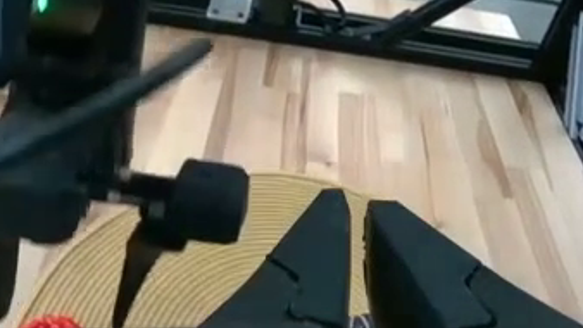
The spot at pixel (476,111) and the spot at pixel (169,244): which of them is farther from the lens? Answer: The spot at pixel (476,111)
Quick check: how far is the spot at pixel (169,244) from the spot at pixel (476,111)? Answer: 46.0 centimetres
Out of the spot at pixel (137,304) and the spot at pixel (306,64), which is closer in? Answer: The spot at pixel (137,304)
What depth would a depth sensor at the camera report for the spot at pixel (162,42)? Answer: 66.0 centimetres
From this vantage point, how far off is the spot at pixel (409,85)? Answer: 66.3 centimetres
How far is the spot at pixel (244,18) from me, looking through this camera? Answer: 68.6 centimetres
